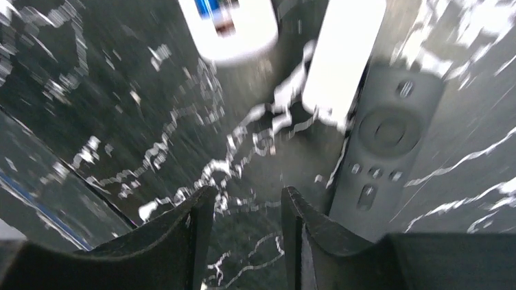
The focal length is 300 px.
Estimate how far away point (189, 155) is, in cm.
21.2
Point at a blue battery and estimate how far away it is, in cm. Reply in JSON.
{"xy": [208, 5], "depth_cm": 14.4}
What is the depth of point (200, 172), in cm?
21.7
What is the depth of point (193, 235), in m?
0.103
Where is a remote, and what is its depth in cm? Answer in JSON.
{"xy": [401, 95], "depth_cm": 15.5}
